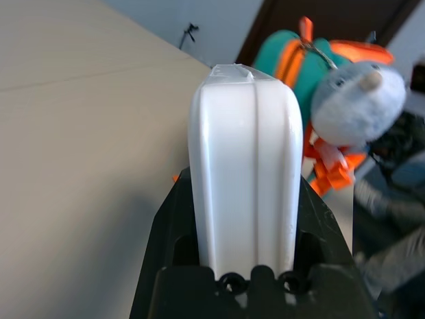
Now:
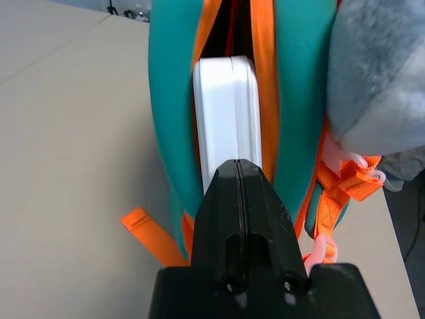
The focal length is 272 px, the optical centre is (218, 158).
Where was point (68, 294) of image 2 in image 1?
[137, 187]
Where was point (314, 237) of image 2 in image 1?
hidden
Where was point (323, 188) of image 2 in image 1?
[316, 177]
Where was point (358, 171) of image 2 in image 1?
[339, 167]
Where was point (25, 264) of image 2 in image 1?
[115, 162]
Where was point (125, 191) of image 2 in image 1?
[182, 153]
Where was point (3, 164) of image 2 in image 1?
[112, 108]
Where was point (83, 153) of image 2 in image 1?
[160, 122]
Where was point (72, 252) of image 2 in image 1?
[143, 169]
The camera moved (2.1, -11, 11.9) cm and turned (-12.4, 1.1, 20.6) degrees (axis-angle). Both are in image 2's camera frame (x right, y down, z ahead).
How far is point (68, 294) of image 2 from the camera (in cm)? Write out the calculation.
In image 1: (137, 187)
Lens distortion: small
Corrected for the turn = (137, 187) rotated by (12.4, -1.1, -20.6) degrees = (137, 157)
Shift in y = 157 - 294 = -137 px
Pixels from centre = 157 - 158 = -1 px
Depth = (focal length * move down - pixels from centre * move ahead) / shift = (272 * (-11) - (-1) * 11.9) / (-137) = (-2992 - (-11.9)) / (-137) = -2980.1 / (-137) = 21.8 cm
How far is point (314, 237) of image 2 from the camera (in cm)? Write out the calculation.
In image 1: hidden, so can't triangulate
Depth ≈ 19.6 cm
